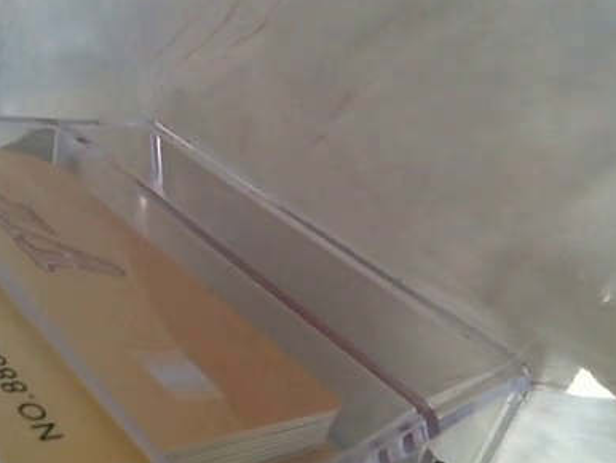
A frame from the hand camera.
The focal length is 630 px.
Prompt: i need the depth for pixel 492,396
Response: ~4.2 inches

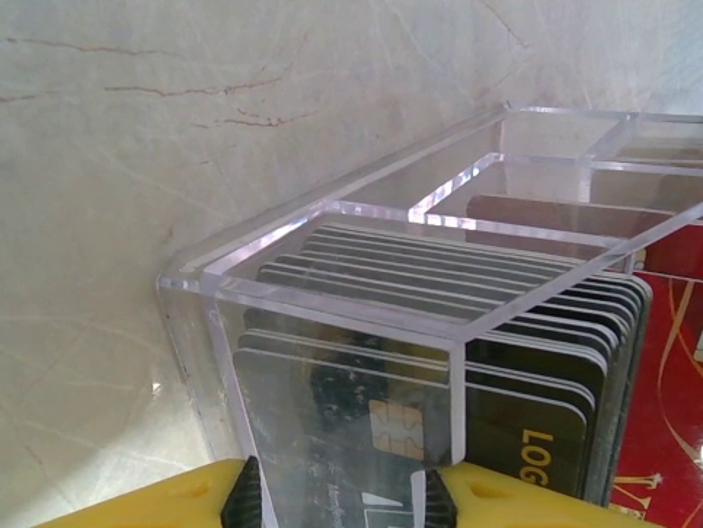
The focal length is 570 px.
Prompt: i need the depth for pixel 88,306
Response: ~3.3 inches

